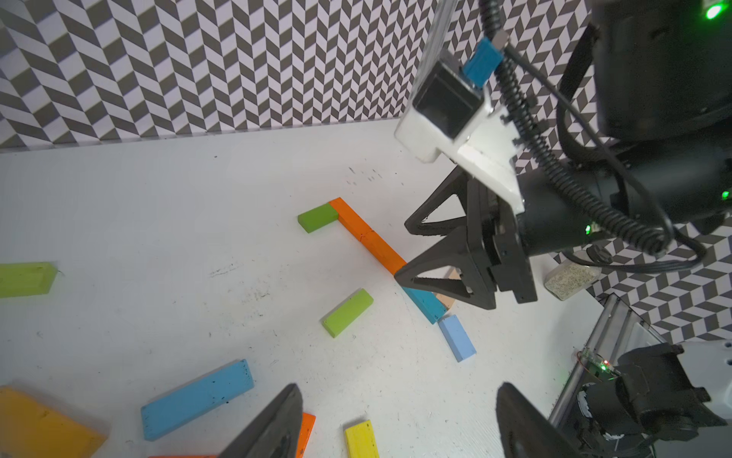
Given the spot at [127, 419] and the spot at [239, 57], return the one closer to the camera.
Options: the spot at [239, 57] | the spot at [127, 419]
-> the spot at [127, 419]
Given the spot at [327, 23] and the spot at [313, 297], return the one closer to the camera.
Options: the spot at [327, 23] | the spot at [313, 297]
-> the spot at [313, 297]
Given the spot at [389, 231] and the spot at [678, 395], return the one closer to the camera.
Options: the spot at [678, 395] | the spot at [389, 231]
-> the spot at [678, 395]
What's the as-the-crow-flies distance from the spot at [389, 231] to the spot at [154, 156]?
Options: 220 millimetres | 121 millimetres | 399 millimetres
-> 399 millimetres
